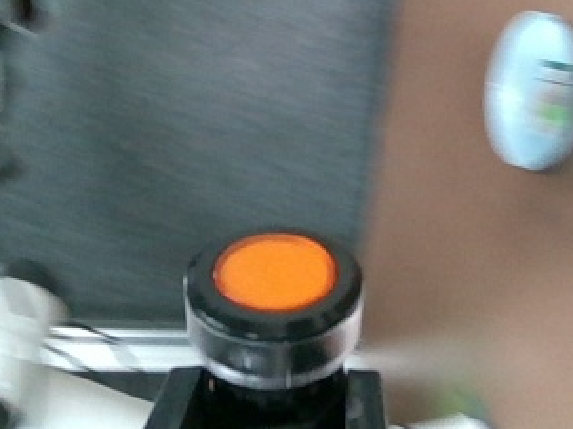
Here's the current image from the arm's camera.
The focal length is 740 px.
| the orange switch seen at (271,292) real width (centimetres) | 2.4 |
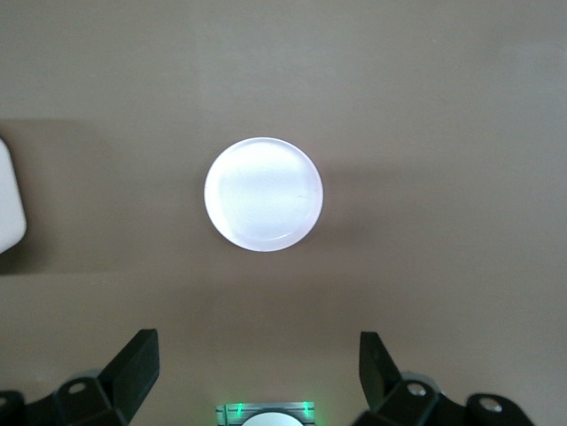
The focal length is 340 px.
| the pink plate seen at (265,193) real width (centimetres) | 18.8 |
